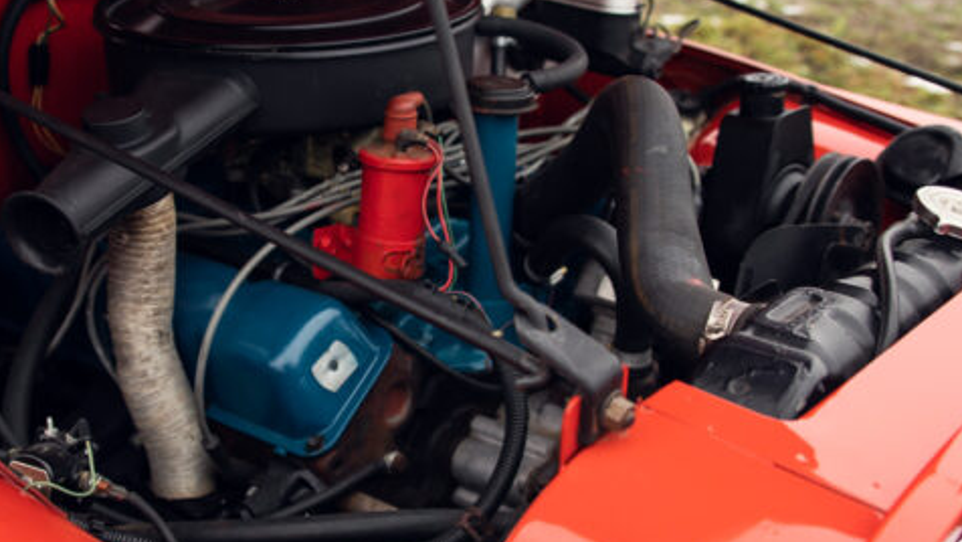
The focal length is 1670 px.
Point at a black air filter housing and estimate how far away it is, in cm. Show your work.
Position in the image: (290, 39)
Endpoints: (100, 27), (467, 47)
Apparent span = √((467 − 100)² + (47 − 27)²) = 368 px
Real span ≈ 28.4 cm
Distance = focal length × real span / apparent span = 1670 × 28.4 / 368 = 128.9 cm
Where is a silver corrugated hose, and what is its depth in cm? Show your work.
Position in the image: (154, 350)
Endpoints: (134, 213), (178, 500)
Apparent span = √((178 − 134)² + (500 − 213)²) = 290 px
Real span ≈ 21.7 cm
Distance = focal length × real span / apparent span = 1670 × 21.7 / 290 = 125.0 cm
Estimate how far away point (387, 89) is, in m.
1.279
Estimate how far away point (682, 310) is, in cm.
112.0
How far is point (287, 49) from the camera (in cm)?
125.3
